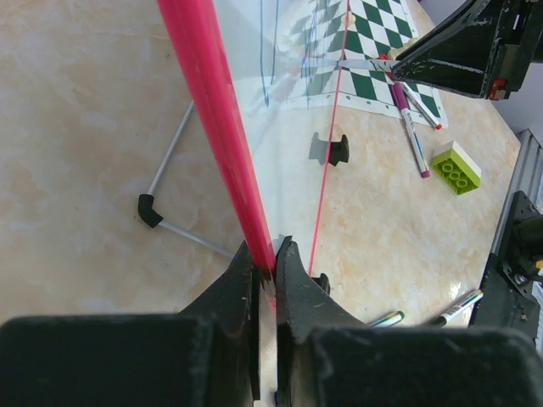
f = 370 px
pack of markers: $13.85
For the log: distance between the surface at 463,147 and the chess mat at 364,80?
around 8.6 inches
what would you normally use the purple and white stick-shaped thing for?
writing or drawing
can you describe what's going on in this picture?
a black gripper at the bottom is holding something long and red, with a clear sheet next to it, over a beige tabletop. around it there are a few markers or pens, a green and white block, a checkered mat and a thin rod with a black joint. another dark gripper or robot arm reaches in from the top right.
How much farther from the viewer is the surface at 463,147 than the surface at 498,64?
around 12.1 inches
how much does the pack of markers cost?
$13.85
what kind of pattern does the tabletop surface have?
a mottled, marble-like pattern
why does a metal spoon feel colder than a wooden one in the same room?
metal conducts heat away from your hand faster than wood does, so it feels colder even at the same temperature.
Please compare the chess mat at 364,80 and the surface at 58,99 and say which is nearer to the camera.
the surface at 58,99
